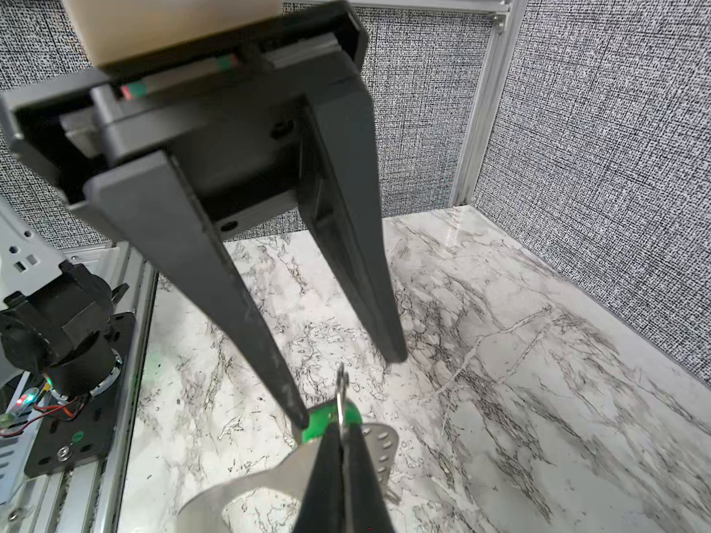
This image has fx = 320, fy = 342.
I want to know how far the spot at pixel (126, 50) is from the camera. (Unit: millimetres)
Answer:
77 mm
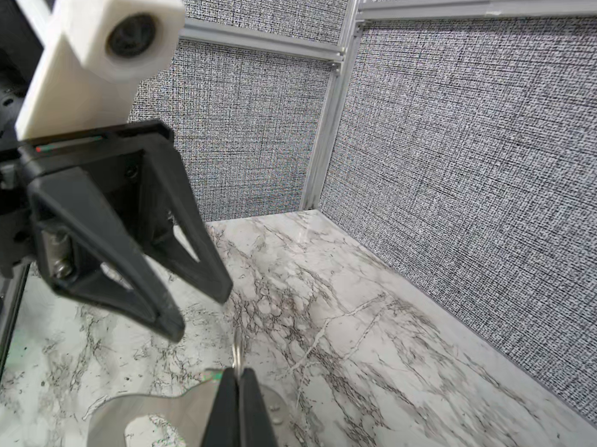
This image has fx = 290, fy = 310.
I want to know how far the spot at pixel (431, 61) is from the camera. (Unit: millimetres)
Answer:
631 mm
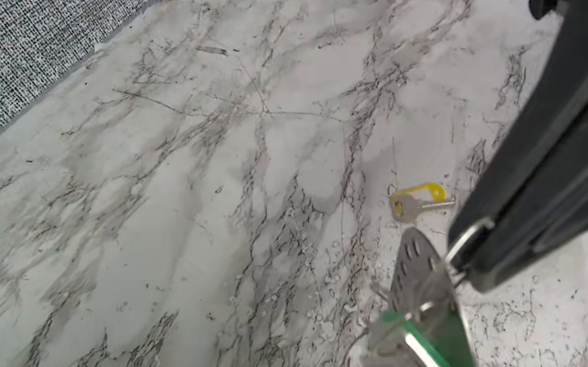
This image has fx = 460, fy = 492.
I want to know how far the spot at pixel (412, 49) is from the camera. (Unit: millimetres)
Answer:
517 mm
